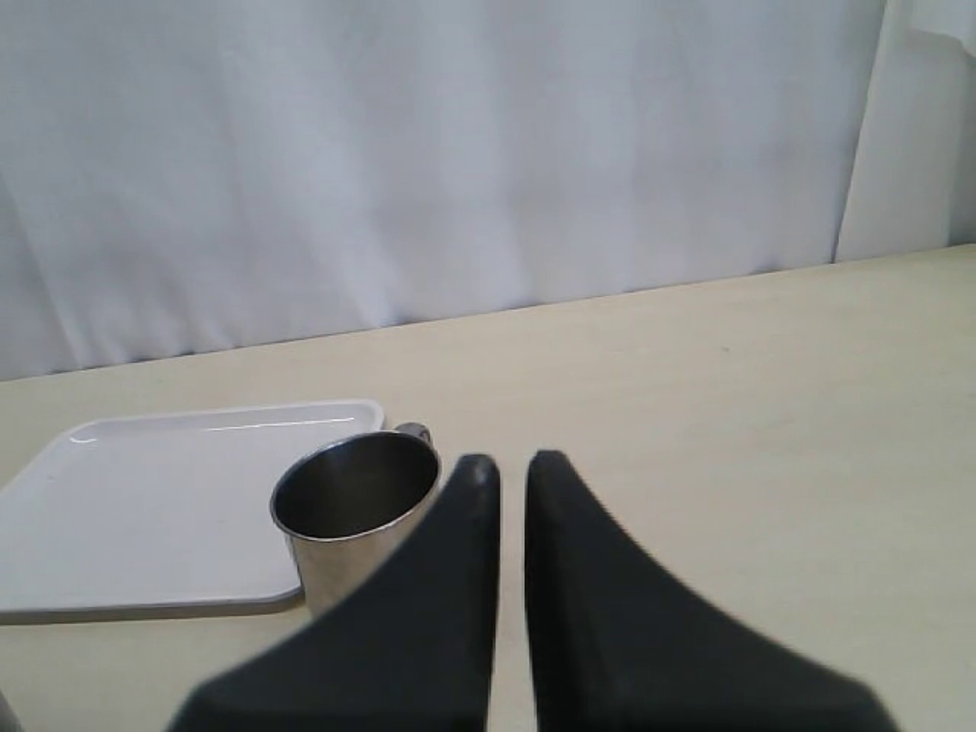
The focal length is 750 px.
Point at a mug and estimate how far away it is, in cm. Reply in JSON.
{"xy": [354, 496], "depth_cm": 40.9}
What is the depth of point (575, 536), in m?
0.088
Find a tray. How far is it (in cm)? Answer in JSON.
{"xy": [138, 517], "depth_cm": 50.3}
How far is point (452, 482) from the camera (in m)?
0.104
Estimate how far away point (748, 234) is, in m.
0.706
